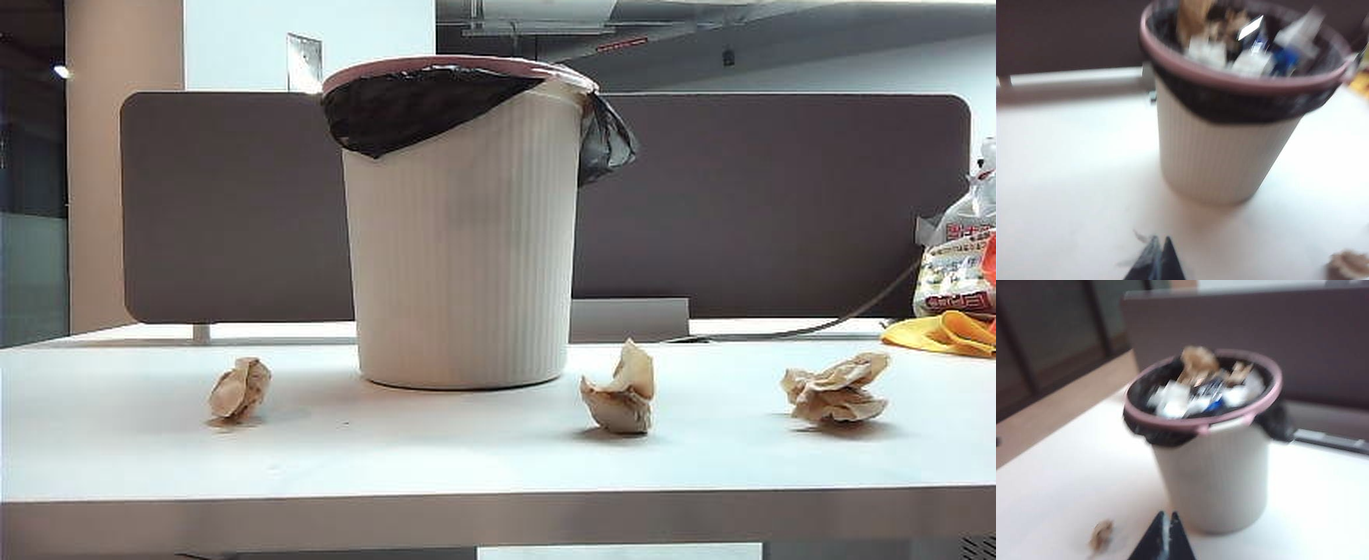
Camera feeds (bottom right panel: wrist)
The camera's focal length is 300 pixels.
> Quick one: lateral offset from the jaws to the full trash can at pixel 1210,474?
2.7 centimetres to the right
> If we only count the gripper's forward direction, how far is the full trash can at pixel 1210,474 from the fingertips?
25.4 centimetres
